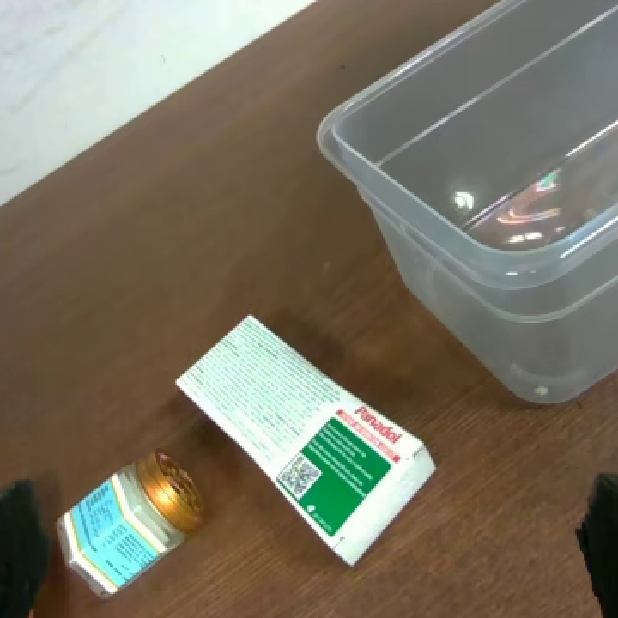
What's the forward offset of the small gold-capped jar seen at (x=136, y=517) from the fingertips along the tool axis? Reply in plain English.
Approximately 9 cm.
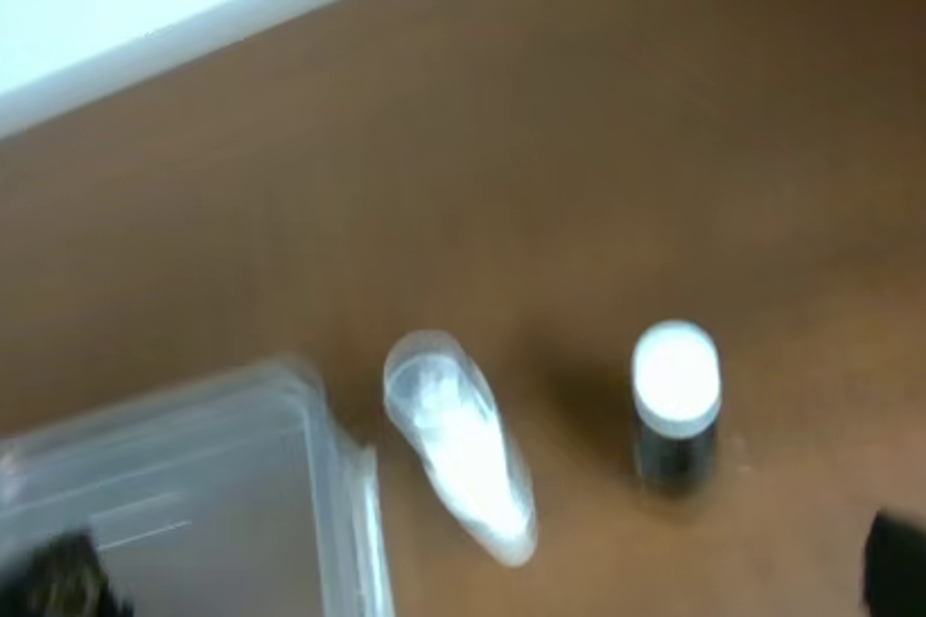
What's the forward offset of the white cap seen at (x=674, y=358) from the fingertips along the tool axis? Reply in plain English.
Approximately 16 cm.
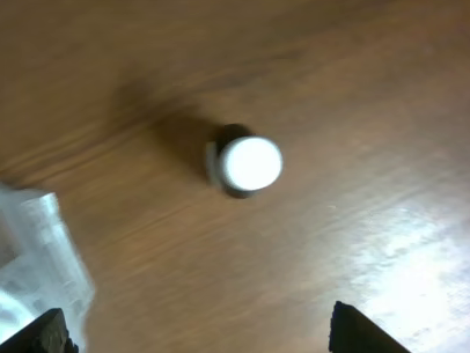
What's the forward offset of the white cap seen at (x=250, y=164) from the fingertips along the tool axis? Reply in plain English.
Approximately 13 cm.
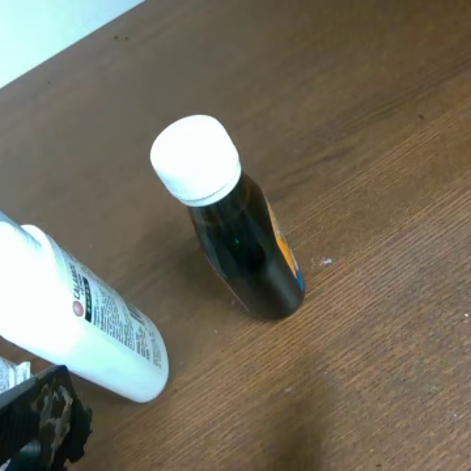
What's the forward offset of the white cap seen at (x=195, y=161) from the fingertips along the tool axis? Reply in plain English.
Approximately 8 cm.
